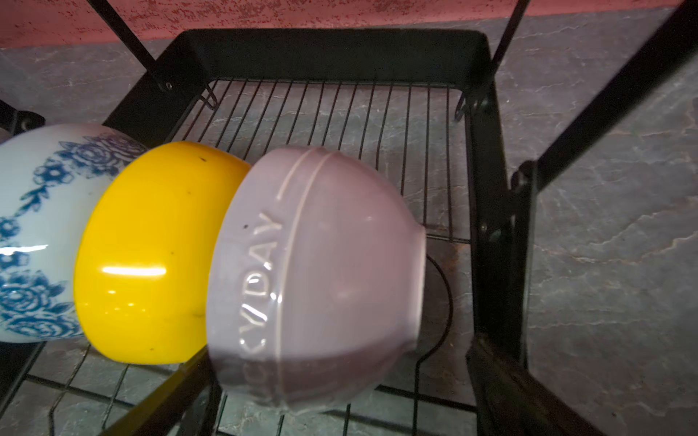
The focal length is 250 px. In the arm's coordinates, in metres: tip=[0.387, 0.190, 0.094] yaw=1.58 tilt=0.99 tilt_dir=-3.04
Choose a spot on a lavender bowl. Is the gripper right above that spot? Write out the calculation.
Lavender bowl: pixel (321, 271)
Going straight down, the gripper lands at: (342, 352)
Gap right in the picture ≈ -0.002 m
Gap up in the picture ≈ 0.019 m
Picture right, in the arm's axes = (cos(yaw), sin(yaw)) = (cos(1.58), sin(1.58)) = (-0.009, 1.000)
Picture up, in the arm's axes = (-sin(yaw), cos(yaw)) = (-1.000, -0.009)
Move = gap right · picture right + gap up · picture up = -0.002 · (-0.009, 1.000) + 0.019 · (-1.000, -0.009) = (-0.019, -0.002) m
New position = tip + move = (0.387, 0.190) + (-0.019, -0.002) = (0.368, 0.188) m
Length of the move = √((-0.019)² + (-0.002)²) = 0.019 m
Lined up (within 0.02 m)? 0.019 < 0.02, so yes
